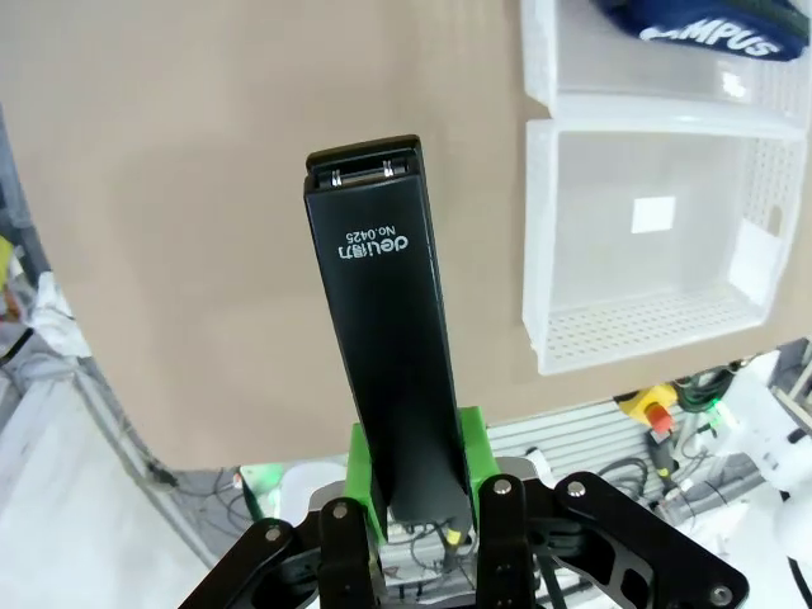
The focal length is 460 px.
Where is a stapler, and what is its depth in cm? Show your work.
Pixel: (378, 331)
Opposite edges: (339, 347), (446, 331)
Size in the image = sqrt((446 - 339)^2 + (347 - 331)^2) = 108 px
Physical size ≈ 2.6 cm
Distance from the camera = focal length * physical size / size in the image = 460 * 2.6 / 108 = 11.1 cm
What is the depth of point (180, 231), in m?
0.347
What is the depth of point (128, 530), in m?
1.462
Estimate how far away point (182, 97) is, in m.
0.290
